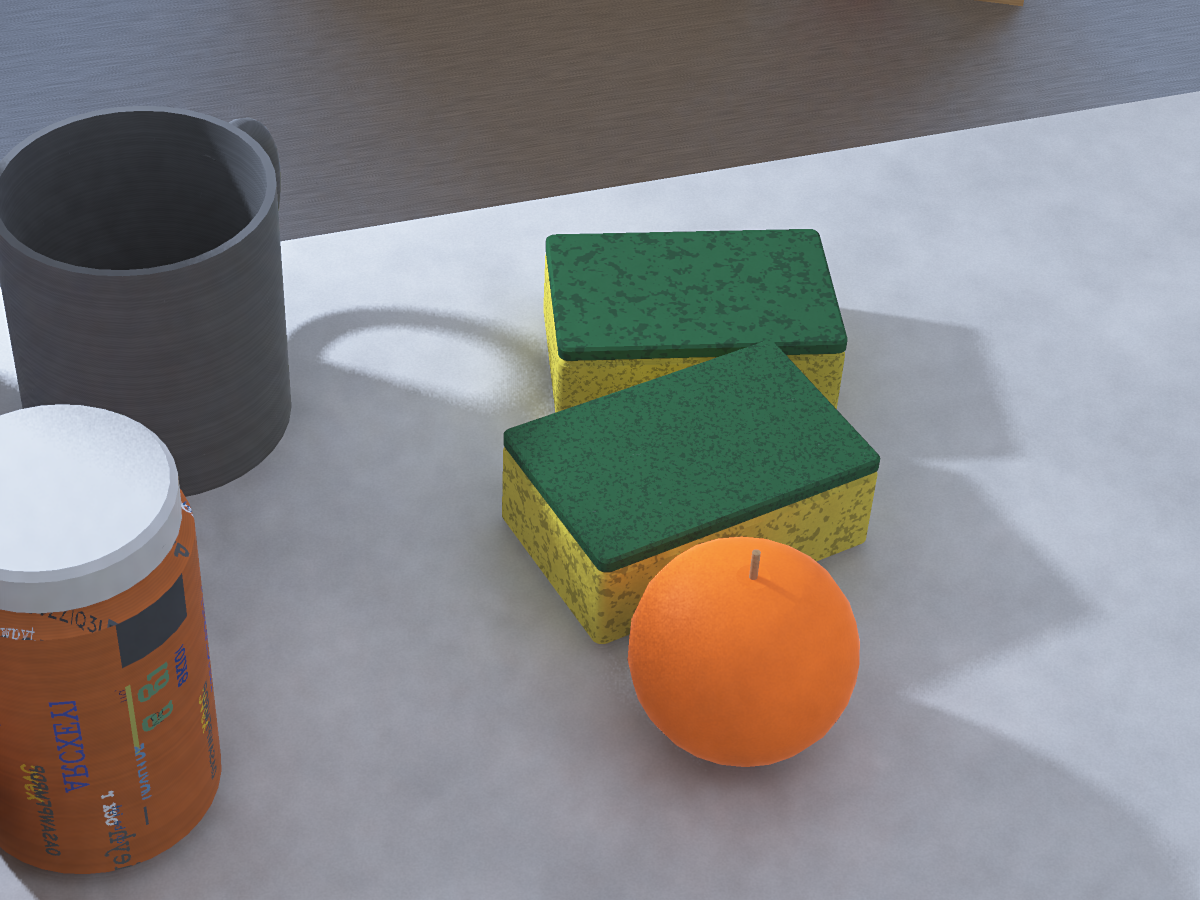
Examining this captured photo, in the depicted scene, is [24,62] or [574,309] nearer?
[574,309]

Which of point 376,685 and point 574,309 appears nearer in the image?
point 376,685

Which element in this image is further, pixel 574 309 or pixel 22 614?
pixel 574 309

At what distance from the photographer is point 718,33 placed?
2.386 m

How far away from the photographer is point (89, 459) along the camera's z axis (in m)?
0.581

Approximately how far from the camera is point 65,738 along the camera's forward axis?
58.8 cm

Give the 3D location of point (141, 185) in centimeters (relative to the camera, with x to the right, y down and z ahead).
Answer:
(-15.8, -9.1, 76.6)

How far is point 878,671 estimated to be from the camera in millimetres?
705

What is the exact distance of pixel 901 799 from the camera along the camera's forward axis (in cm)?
66.8

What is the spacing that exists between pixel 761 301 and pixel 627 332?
0.051 meters

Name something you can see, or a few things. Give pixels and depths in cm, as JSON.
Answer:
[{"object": "sponge", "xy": [685, 306], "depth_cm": 77.9}]

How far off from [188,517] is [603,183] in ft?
5.292

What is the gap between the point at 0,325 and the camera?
2.656 feet

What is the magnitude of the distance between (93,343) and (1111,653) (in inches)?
13.36

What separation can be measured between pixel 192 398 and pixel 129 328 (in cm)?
3.7

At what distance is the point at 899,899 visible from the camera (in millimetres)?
641

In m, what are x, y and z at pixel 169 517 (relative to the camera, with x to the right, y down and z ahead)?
(-0.111, 0.017, 0.571)

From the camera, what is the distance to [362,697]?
2.257ft
